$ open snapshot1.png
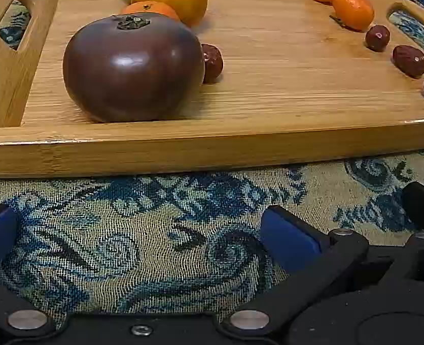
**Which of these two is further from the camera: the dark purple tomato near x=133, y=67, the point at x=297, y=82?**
point at x=297, y=82

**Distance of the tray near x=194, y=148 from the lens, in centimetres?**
16.3

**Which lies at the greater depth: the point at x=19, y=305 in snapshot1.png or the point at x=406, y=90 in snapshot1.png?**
point at x=406, y=90 in snapshot1.png

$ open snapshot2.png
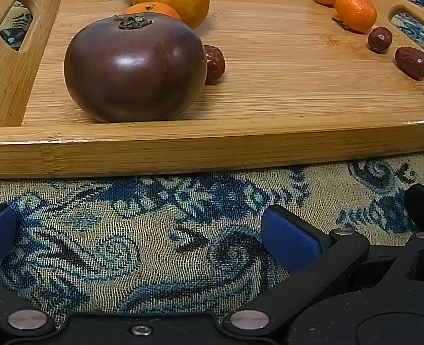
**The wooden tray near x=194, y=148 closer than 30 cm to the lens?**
Yes

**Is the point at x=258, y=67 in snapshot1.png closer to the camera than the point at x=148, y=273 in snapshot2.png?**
No

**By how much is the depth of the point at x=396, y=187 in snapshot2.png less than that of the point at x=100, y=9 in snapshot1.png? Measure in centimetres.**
8.7

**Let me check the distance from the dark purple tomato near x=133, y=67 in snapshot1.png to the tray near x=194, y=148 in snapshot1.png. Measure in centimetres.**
4.4

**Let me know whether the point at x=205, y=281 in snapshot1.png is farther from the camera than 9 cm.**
Yes

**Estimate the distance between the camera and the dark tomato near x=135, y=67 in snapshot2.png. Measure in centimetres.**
14.4

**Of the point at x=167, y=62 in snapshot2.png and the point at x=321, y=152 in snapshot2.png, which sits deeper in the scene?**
point at x=321, y=152 in snapshot2.png

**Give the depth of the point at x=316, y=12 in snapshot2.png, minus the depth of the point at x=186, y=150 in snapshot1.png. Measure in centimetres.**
16.7

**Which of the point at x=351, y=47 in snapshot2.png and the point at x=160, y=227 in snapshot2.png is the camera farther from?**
point at x=351, y=47 in snapshot2.png

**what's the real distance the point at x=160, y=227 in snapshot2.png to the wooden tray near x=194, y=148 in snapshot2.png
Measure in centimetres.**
3.6

